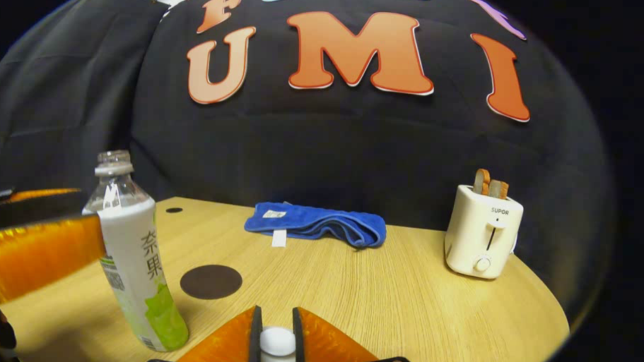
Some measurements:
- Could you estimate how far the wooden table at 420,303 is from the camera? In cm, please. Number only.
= 25.4
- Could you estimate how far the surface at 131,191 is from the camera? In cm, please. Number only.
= 11.6
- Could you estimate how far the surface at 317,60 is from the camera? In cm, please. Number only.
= 51.9
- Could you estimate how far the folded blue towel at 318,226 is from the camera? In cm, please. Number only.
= 48.4
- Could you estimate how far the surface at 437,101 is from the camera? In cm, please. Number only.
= 45.2
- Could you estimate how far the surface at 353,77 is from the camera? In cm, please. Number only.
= 50.4
